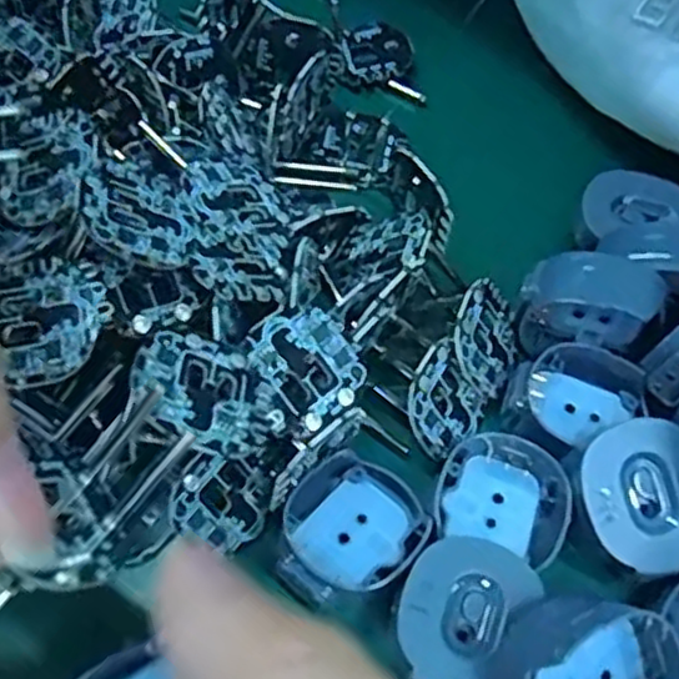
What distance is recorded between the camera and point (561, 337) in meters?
0.186

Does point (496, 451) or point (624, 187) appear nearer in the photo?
point (496, 451)

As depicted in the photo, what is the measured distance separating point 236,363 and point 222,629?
0.057m

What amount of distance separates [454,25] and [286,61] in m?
0.055

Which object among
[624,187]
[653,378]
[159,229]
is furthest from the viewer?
[624,187]

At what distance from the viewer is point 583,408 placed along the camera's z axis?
174 mm

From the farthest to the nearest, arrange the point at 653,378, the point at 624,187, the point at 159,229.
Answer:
the point at 624,187 > the point at 653,378 > the point at 159,229

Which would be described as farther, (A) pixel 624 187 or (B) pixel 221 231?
(A) pixel 624 187

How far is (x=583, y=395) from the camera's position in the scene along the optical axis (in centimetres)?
17.5

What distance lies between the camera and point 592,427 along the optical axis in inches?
6.79

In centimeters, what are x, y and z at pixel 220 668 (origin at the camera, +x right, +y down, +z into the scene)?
(-1.3, 3.5, 8.4)

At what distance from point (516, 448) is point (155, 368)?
0.250 ft

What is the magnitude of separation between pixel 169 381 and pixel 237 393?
0.040 ft

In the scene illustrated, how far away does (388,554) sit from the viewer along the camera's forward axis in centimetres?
15.1

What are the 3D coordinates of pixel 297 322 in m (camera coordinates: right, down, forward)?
(-0.008, -0.003, 0.152)

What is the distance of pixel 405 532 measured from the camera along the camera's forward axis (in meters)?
0.154

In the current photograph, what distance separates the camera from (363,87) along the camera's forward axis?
0.226m

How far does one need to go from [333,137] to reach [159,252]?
83 mm

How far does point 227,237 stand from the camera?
158mm

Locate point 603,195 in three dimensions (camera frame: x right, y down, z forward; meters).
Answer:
(0.061, -0.033, 0.198)

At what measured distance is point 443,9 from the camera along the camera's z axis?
241 mm
